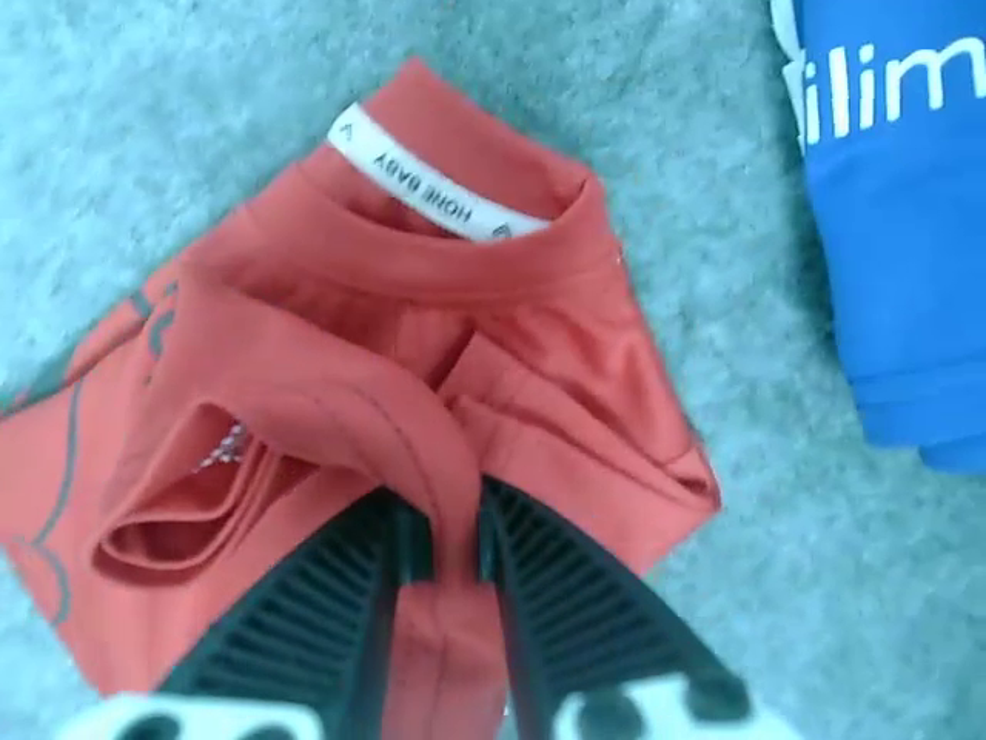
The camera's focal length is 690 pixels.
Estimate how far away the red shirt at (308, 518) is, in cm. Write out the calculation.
True span ≈ 15.3 cm
Edges: (119, 690), (617, 239)
Span in the image = √((617 - 119)² + (690 - 239)²) = 672 px
Depth = focal length × true span / span in the image = 690 × 15.3 / 672 = 15.7 cm
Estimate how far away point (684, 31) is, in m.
0.187
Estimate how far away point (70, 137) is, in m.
0.188
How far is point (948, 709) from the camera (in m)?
0.202
